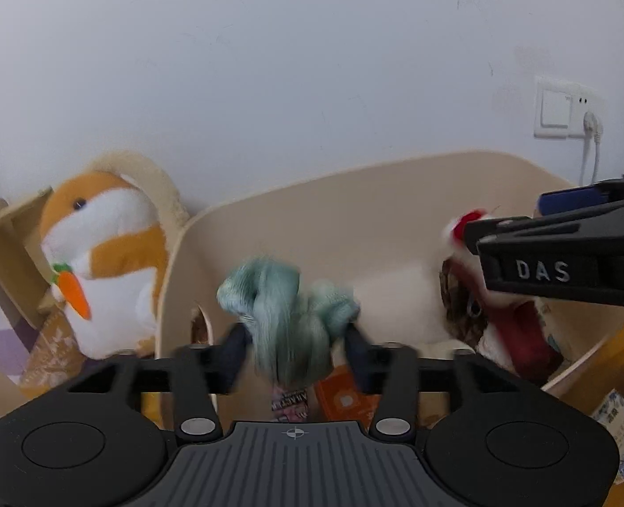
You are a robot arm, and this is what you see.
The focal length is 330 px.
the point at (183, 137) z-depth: 0.333 meters
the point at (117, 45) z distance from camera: 0.255 meters
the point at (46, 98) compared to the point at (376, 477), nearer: the point at (376, 477)
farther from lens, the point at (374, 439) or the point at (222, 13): the point at (222, 13)
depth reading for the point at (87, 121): 0.294 meters
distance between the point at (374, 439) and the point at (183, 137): 0.356 meters
